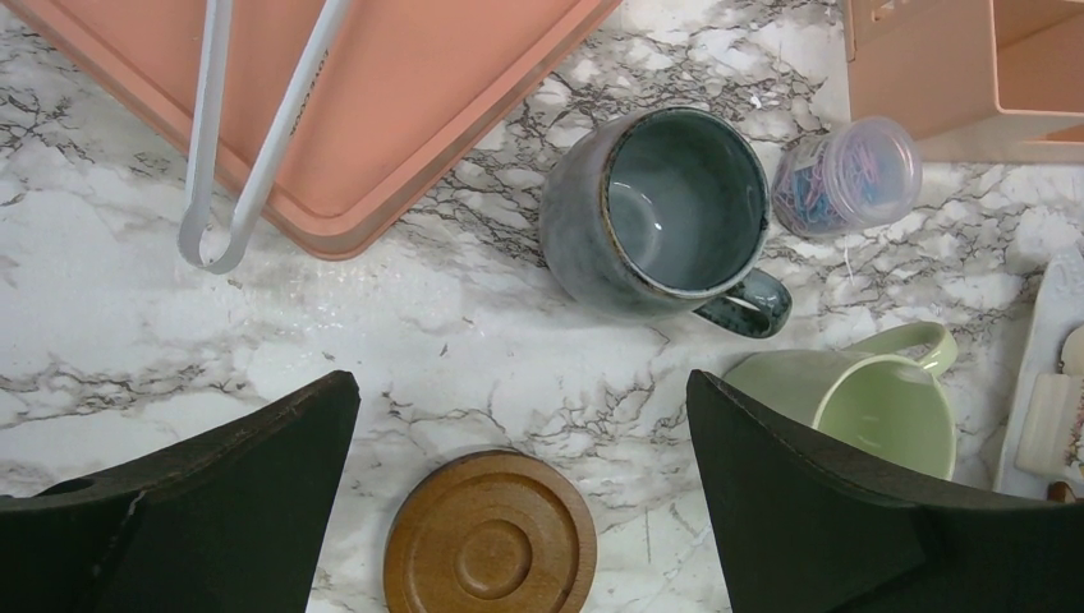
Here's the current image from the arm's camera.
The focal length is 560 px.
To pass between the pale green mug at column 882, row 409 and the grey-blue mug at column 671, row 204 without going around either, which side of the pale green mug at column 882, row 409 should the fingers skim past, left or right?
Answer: left
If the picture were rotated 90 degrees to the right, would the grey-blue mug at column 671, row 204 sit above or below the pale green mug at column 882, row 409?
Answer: above
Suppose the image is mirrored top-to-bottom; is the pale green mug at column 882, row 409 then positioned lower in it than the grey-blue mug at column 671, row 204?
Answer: no
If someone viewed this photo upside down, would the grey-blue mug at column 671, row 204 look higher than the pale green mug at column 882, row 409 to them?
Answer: no
